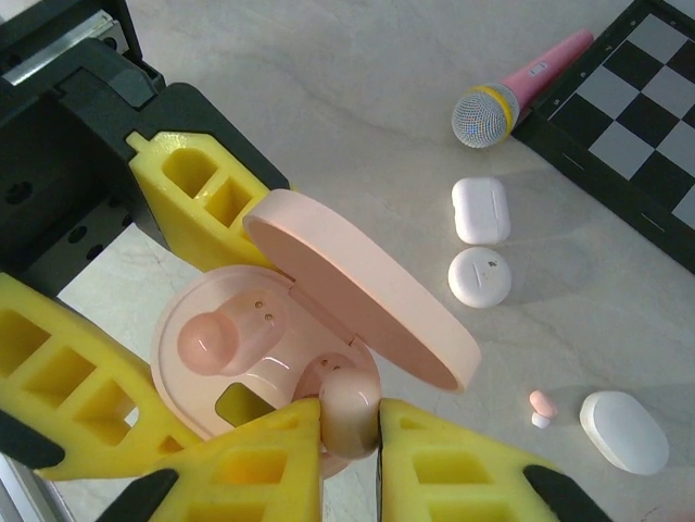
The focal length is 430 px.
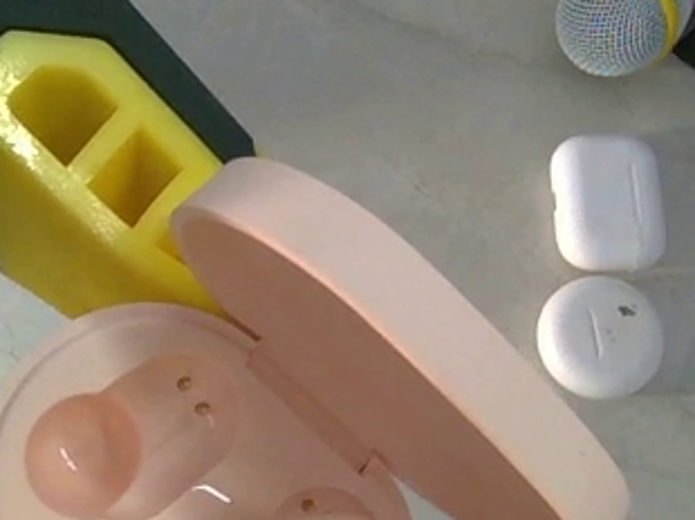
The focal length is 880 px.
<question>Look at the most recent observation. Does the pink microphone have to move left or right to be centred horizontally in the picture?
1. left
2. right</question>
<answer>1</answer>
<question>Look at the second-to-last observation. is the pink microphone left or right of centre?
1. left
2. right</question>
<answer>2</answer>
